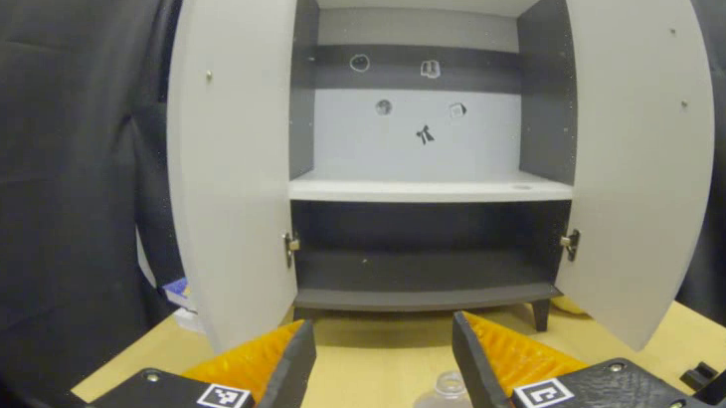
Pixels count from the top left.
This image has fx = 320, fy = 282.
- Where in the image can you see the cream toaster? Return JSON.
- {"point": null}
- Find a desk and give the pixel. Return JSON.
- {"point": [353, 396]}
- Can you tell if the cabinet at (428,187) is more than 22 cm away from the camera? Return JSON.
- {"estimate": true}
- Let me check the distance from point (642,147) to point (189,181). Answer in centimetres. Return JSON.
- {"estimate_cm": 50.0}
